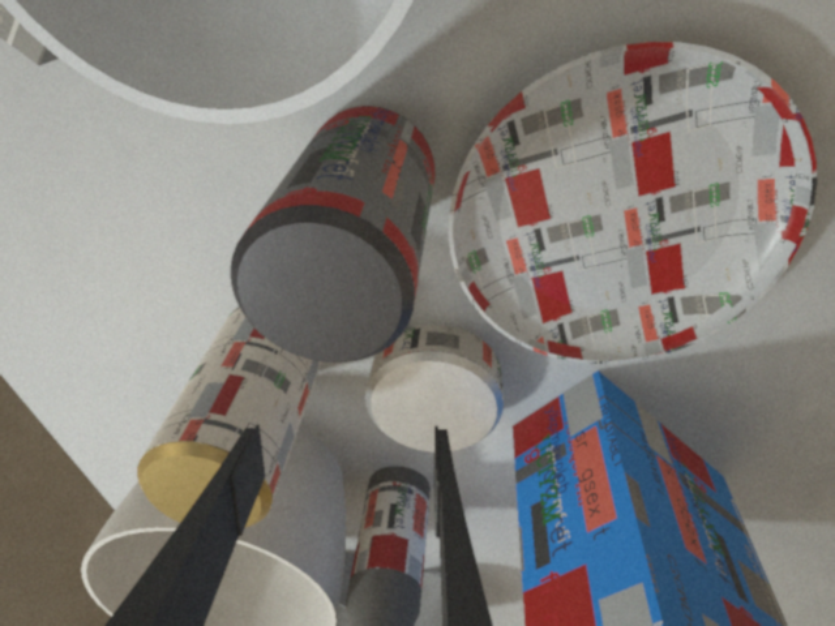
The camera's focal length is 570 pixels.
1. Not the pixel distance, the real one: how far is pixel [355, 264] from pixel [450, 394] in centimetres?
16.8 cm.
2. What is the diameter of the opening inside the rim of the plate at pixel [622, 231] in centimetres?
16.8 cm.
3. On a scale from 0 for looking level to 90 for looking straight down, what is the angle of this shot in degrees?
54 deg.
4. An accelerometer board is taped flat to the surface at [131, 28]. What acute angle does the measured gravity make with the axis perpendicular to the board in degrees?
68 deg.
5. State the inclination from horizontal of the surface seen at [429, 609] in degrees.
90 deg.
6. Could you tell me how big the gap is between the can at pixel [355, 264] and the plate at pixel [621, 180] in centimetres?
1.0 cm.
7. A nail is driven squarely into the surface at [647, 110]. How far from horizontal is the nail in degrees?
90 deg.
